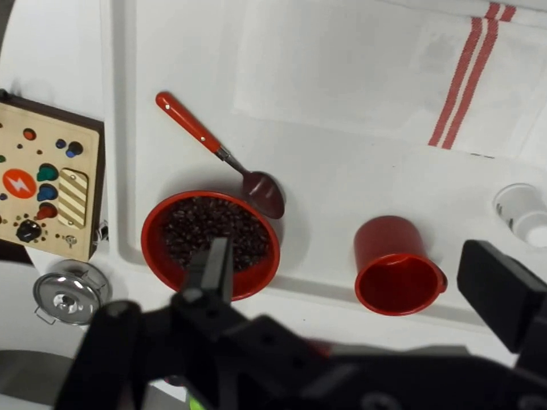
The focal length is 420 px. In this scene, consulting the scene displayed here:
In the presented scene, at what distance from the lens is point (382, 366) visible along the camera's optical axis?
9.3 centimetres

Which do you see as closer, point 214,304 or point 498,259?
point 214,304

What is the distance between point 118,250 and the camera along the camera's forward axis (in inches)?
21.56

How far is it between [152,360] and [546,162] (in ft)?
1.53

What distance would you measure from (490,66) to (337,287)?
0.32m

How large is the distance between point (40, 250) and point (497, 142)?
596 millimetres

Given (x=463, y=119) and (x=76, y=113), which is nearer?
(x=463, y=119)

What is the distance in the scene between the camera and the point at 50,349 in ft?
4.06

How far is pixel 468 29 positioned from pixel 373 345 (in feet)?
1.44

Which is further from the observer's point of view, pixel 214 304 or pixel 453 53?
pixel 453 53

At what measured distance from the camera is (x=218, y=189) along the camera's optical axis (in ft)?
1.68

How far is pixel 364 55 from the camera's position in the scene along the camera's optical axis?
16.35 inches

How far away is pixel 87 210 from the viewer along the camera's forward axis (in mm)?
510

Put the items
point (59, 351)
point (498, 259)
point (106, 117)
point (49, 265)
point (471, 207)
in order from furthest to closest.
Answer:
1. point (59, 351)
2. point (49, 265)
3. point (471, 207)
4. point (106, 117)
5. point (498, 259)

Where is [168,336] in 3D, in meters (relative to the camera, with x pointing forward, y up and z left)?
(0.109, -0.035, 0.028)

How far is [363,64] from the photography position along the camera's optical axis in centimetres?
42.0

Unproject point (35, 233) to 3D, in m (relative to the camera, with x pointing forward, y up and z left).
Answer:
(0.529, -0.037, 0.304)

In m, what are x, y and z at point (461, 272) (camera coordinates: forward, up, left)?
(0.164, -0.026, -0.073)

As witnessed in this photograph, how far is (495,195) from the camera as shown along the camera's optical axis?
47.2cm

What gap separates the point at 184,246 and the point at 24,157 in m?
0.21

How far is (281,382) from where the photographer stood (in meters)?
0.08

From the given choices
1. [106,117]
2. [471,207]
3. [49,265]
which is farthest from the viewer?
[49,265]

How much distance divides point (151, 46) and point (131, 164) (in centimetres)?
14.2
